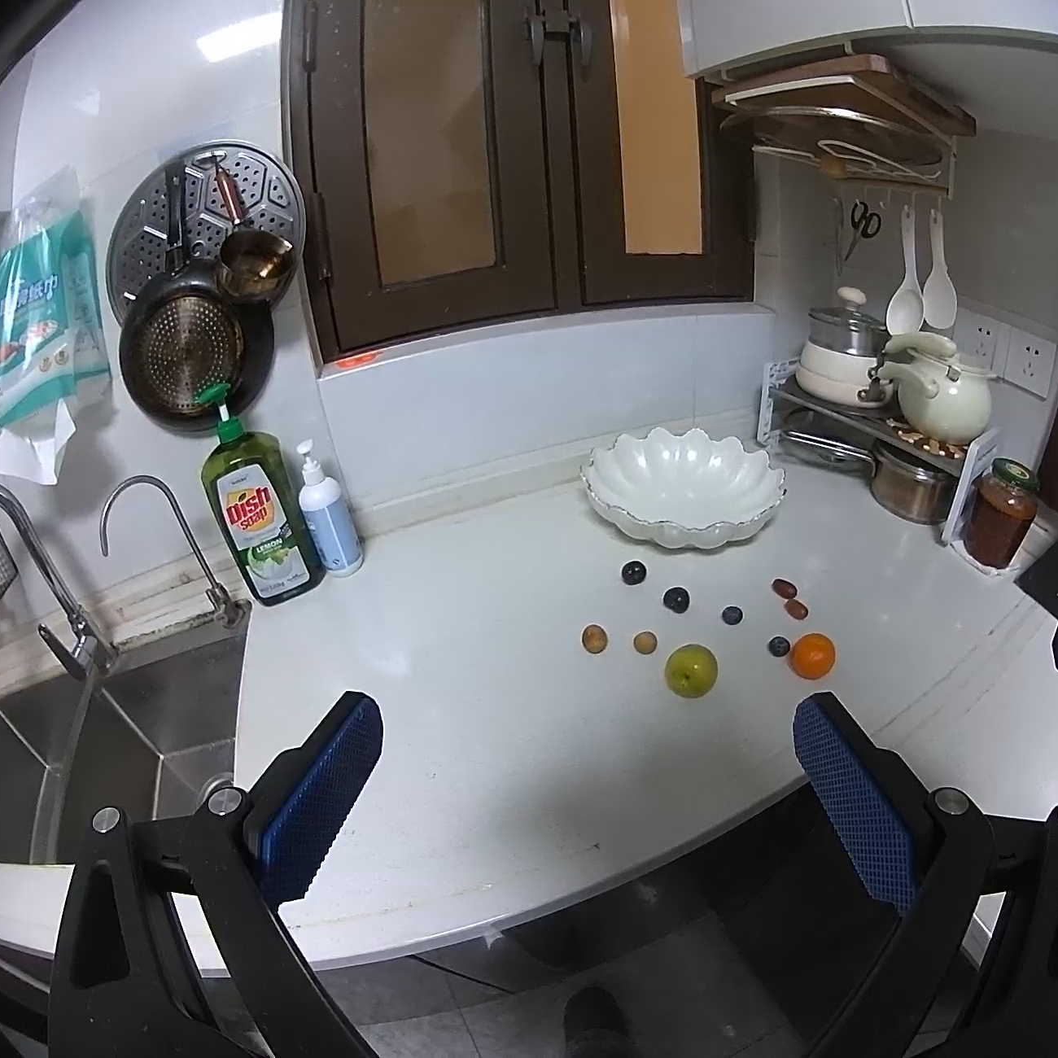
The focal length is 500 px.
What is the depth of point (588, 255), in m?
0.691
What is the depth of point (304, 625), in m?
0.546
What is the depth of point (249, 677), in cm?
47.6
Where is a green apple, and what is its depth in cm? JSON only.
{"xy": [690, 670], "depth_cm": 43.2}
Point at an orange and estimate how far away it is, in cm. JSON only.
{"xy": [812, 655], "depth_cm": 44.3}
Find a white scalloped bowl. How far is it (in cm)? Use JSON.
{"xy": [690, 490], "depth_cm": 74.3}
